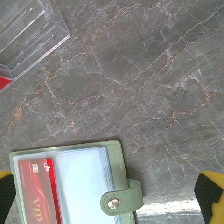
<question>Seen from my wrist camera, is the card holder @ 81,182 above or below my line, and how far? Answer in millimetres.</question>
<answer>down by 86</answer>
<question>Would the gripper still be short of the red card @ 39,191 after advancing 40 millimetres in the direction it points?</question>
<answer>Yes</answer>
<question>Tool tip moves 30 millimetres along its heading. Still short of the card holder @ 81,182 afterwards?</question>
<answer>Yes</answer>
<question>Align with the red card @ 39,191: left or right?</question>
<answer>left</answer>
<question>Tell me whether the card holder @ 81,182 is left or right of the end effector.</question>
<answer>left</answer>
